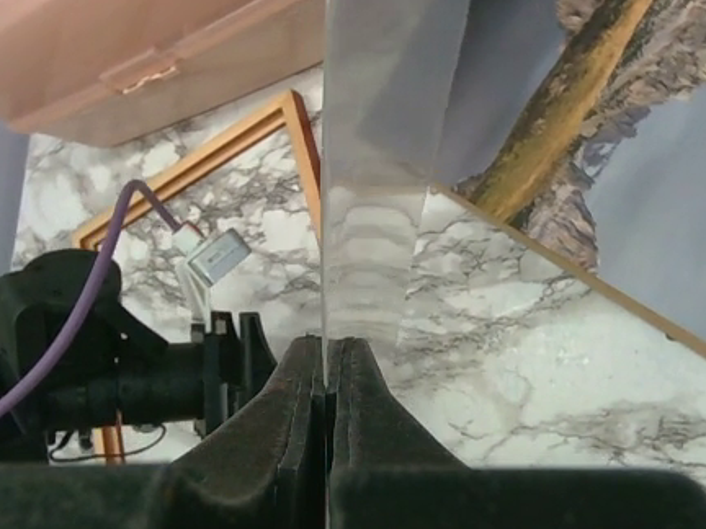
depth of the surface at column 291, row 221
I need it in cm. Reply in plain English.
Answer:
The surface at column 291, row 221 is at a depth of 59.6 cm.
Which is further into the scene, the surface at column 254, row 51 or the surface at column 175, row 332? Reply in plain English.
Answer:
Given the surface at column 254, row 51 and the surface at column 175, row 332, the farther one from the lens is the surface at column 175, row 332.
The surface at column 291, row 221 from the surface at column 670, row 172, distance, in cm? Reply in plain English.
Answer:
The distance separating the surface at column 291, row 221 and the surface at column 670, row 172 is roughly 32.0 cm.
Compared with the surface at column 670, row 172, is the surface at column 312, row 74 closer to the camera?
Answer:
No
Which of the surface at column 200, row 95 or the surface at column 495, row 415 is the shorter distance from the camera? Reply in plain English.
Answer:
Weighing the surface at column 200, row 95 against the surface at column 495, row 415 for camera distance, the nearer is the surface at column 495, row 415.
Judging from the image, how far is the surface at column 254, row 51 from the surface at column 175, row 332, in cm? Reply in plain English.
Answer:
A string stretched from the surface at column 254, row 51 to the surface at column 175, row 332 would measure 28.6 cm.
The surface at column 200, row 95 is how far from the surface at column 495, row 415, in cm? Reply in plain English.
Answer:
The estimated distance from the surface at column 200, row 95 to the surface at column 495, row 415 is 41.5 cm.
